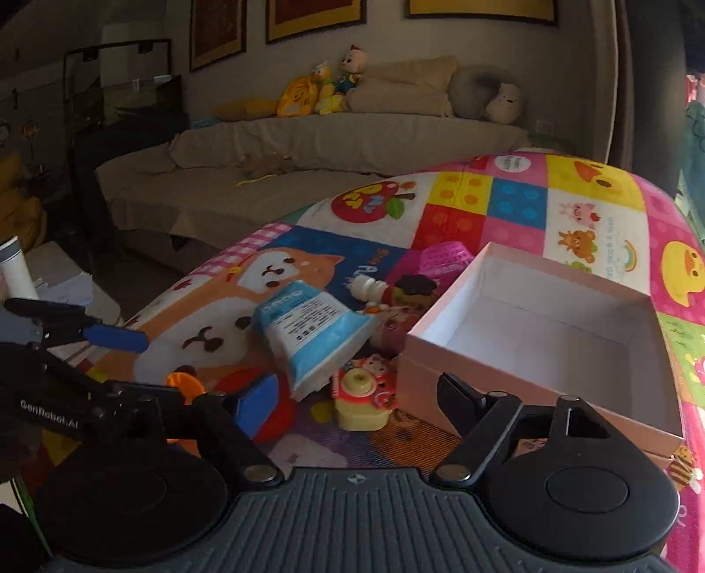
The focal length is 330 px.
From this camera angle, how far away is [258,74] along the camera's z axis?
1644 mm

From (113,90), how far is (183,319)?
272.1 centimetres

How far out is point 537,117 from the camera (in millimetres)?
1055

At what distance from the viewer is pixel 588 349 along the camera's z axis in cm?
27.3

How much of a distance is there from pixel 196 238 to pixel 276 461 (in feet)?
3.880

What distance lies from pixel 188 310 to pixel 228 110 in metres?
1.791

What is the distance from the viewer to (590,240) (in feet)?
1.368

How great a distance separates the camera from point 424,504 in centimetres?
4.8

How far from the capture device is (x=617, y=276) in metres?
0.387

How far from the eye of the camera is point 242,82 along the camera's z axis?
172.2cm

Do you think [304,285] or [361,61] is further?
[361,61]

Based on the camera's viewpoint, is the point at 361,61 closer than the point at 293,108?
Yes

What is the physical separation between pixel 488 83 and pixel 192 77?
2214 millimetres

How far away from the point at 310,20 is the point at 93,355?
6.235ft

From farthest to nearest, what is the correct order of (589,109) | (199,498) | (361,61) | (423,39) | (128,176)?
(128,176) → (361,61) → (423,39) → (589,109) → (199,498)

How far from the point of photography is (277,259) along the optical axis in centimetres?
44.7

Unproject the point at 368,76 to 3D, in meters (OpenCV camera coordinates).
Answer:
(0.054, -1.030, 1.268)

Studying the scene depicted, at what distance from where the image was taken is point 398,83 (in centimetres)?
118.1

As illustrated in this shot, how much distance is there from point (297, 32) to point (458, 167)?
159.4 centimetres

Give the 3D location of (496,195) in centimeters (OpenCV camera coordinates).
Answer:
(23.2, -17.1, 49.2)

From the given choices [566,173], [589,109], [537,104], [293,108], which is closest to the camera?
[566,173]

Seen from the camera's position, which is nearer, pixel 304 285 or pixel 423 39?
pixel 304 285

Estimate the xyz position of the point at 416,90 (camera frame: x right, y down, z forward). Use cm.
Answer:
(24.7, -86.3, 114.6)
